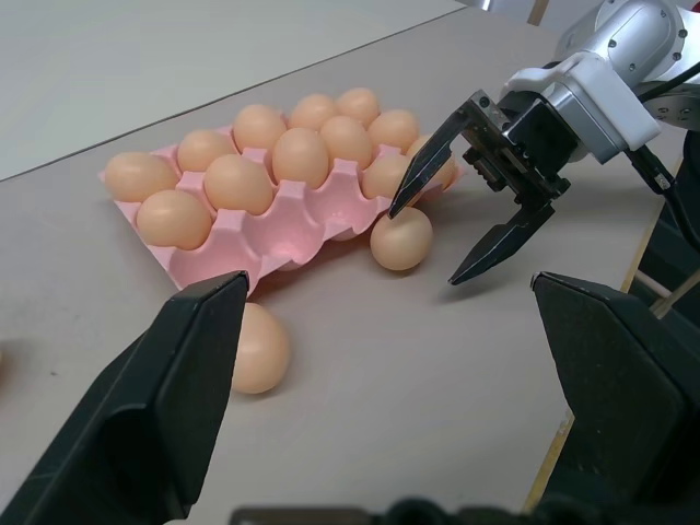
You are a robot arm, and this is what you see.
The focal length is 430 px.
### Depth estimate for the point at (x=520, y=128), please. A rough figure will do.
About 23 centimetres from the camera.

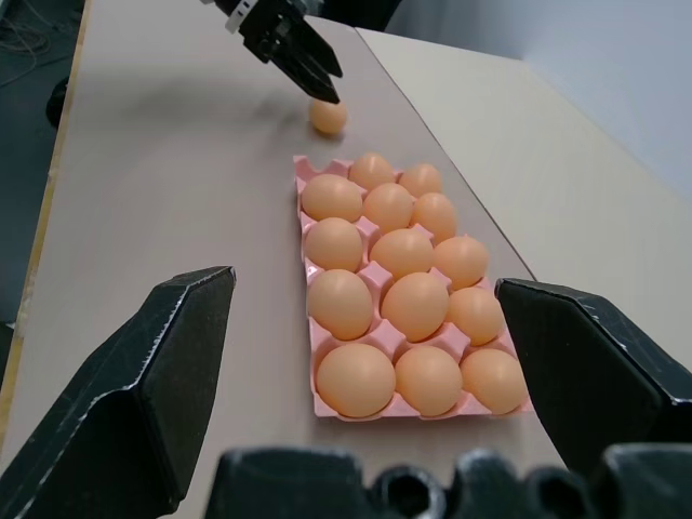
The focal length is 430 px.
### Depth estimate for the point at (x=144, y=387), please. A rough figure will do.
About 6 centimetres from the camera.

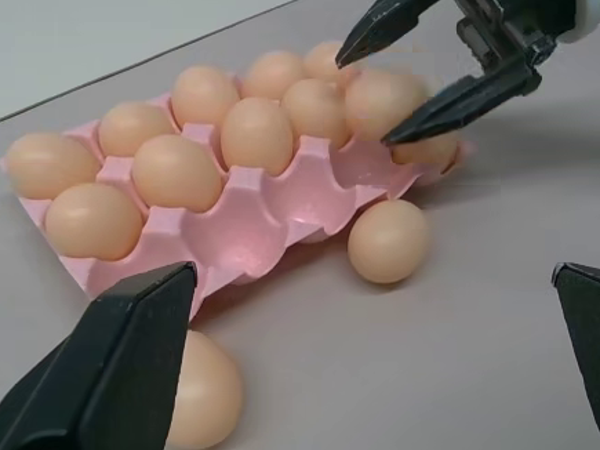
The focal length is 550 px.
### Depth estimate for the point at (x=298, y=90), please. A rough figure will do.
About 31 centimetres from the camera.

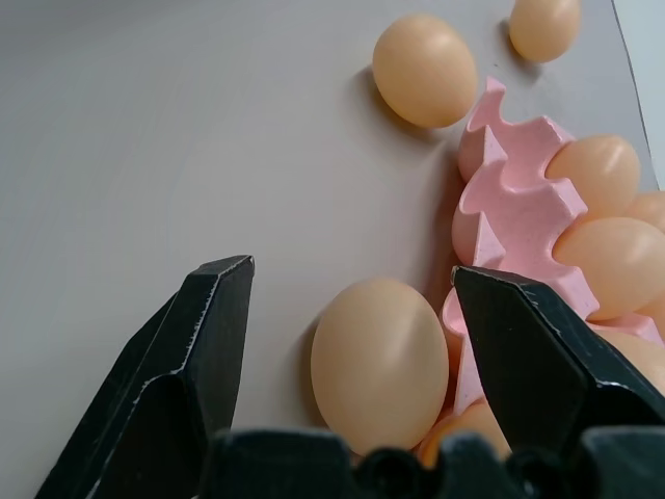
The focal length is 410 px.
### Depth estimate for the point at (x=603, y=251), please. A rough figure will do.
About 16 centimetres from the camera.

